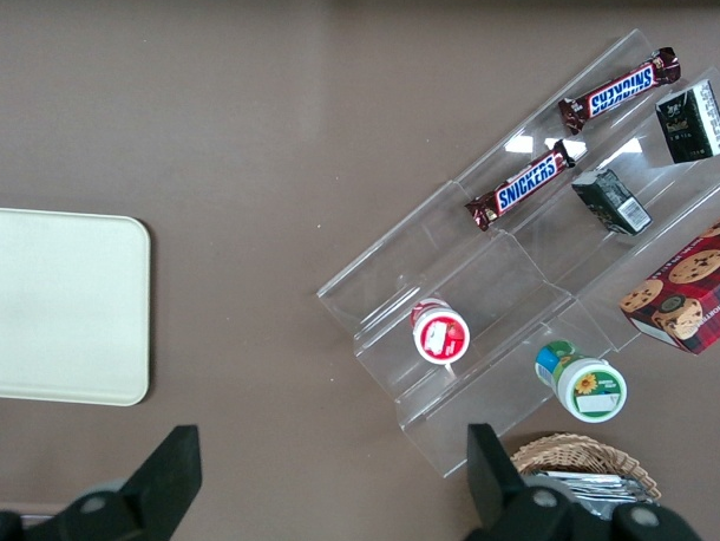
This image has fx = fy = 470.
Can you tell how far the surface at (x=280, y=343) is from the camera? I need it in centimeters.
62.8 centimetres.

Can you tell how far the surface at (x=573, y=422) is from the camera? I need it in centimeters.
61.8 centimetres.

Can you tell how far the surface at (x=411, y=373) is from the camera? I need it in centimeters.
59.4 centimetres.

Can you tell how far the surface at (x=287, y=337) is from the camera? I need it in centimeters.
62.7 centimetres.

Can you tell how far the surface at (x=309, y=20) is from the camera? I need it in centimeters.
57.5 centimetres.

Can you tell how far the surface at (x=145, y=306) is from the camera? I need it in centimeters.
63.2 centimetres.

